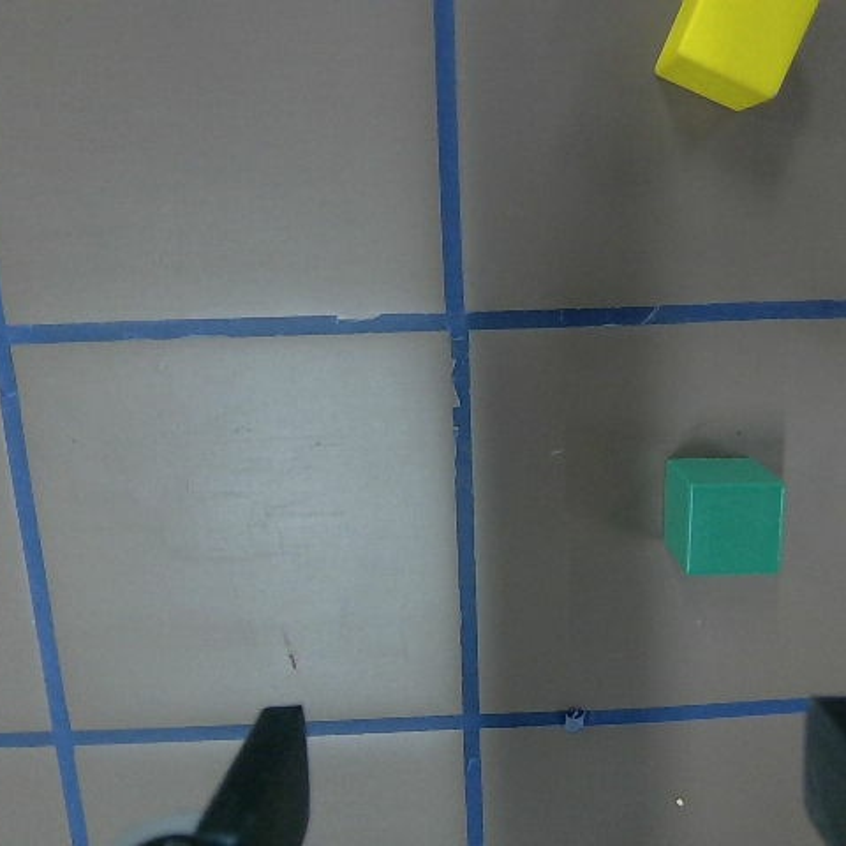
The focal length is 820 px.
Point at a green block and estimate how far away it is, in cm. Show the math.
Pixel: (723, 513)
Edge pixels: (663, 516), (785, 516)
Span in the image = 785 - 663 = 122 px
Physical span ~ 6.5 cm
Distance = focal length * physical span / span in the image = 820 * 6.5 / 122 = 43.7 cm
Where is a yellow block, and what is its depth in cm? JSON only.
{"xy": [739, 44], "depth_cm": 36.0}
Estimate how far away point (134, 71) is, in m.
0.400
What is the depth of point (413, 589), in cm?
46.9
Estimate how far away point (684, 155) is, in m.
0.418
